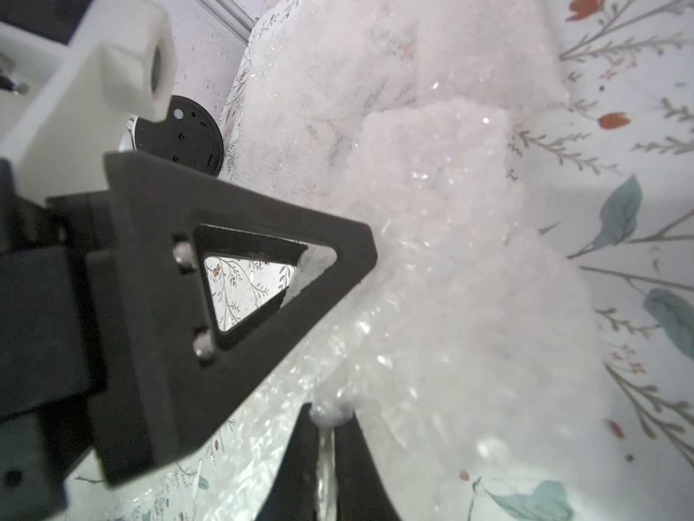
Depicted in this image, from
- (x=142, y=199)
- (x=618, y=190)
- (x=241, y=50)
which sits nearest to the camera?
(x=142, y=199)

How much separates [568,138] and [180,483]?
40.0 cm

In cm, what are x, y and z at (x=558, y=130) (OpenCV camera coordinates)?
(10.1, -5.8, 14.6)

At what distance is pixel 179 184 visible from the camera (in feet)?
0.232

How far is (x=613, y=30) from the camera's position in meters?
0.141

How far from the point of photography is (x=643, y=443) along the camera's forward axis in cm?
10.5

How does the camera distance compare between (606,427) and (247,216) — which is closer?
(247,216)

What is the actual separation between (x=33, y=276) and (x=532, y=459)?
0.168 metres

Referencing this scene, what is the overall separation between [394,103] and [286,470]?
227mm

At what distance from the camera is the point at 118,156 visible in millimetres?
62

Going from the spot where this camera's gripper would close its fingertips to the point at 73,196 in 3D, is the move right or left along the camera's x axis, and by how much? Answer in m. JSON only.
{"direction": "left", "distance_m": 0.062}

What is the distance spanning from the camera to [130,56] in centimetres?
8.9

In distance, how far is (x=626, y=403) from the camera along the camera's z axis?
11.0 centimetres

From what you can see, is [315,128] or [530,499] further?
[315,128]

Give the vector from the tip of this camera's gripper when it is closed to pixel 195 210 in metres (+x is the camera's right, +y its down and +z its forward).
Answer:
(-0.033, -0.061, -0.023)

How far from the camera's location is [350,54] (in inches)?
10.90

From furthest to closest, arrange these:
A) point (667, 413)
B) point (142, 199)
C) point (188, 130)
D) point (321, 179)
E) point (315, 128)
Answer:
point (188, 130)
point (315, 128)
point (321, 179)
point (667, 413)
point (142, 199)

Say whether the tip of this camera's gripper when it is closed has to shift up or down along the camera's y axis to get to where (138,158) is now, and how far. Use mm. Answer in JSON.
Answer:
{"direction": "up", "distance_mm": 71}

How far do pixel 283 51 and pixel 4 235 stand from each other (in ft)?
1.371

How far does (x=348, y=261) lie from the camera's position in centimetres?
10.3

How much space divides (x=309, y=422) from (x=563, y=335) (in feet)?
0.350

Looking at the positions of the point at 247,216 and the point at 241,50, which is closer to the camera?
the point at 247,216

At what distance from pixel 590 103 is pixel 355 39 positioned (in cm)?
21.6

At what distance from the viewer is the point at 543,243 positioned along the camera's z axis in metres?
0.137

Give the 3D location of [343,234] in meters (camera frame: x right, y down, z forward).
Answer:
(-0.002, -0.009, 0.104)

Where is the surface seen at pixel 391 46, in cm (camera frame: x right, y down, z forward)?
(3.6, -16.5, 24.1)

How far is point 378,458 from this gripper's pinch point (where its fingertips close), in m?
0.042
